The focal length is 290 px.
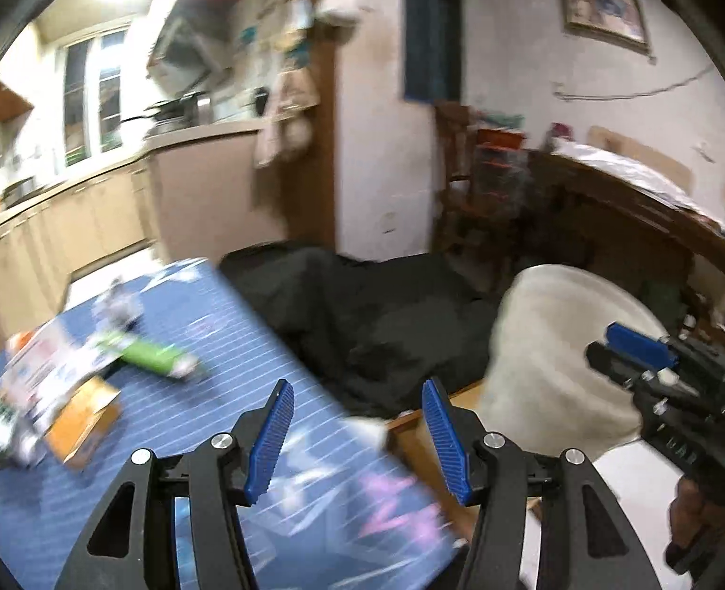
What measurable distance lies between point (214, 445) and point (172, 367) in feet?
0.653

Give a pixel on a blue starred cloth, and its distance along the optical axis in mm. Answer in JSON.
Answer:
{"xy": [245, 326], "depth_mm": 318}

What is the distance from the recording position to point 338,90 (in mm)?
805

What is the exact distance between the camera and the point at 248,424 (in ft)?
0.268

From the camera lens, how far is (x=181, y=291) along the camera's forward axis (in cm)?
37.8

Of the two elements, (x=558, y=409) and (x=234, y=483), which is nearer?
(x=234, y=483)

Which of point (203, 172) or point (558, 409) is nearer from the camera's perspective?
point (558, 409)

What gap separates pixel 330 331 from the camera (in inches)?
33.92

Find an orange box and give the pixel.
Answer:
(84, 425)

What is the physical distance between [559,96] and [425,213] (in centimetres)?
123.7

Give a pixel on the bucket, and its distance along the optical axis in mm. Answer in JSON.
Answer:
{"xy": [547, 345], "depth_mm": 222}

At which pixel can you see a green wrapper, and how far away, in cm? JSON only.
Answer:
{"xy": [152, 357], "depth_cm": 22.0}

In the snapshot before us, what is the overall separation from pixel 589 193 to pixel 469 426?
76.8cm

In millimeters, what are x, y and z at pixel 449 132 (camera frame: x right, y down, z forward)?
(453, -847, 1295)

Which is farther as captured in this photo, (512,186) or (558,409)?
(512,186)

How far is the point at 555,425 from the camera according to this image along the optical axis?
21.6cm

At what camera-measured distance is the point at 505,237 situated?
1.230m

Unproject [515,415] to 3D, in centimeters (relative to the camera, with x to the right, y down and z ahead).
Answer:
(17.0, 13.1, 26.9)

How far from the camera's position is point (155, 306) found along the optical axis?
1.131ft

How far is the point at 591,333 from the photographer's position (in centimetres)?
34.8

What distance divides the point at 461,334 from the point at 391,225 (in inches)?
26.99
